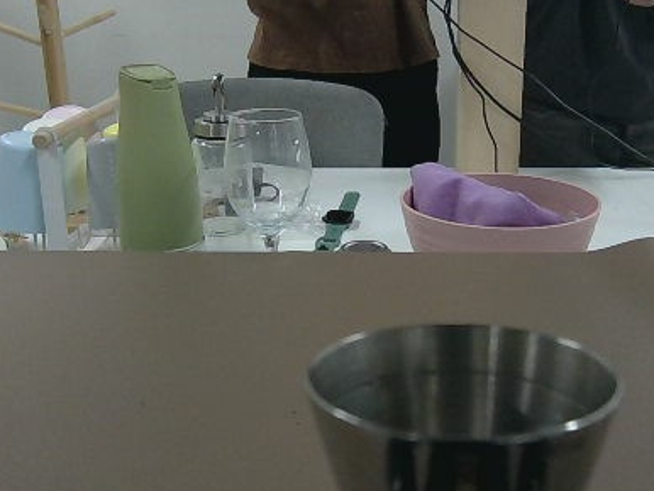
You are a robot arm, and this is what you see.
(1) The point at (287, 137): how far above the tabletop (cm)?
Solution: 7
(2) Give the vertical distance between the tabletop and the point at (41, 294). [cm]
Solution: 0
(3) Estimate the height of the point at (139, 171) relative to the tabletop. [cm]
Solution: 5
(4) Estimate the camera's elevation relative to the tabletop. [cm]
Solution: 22
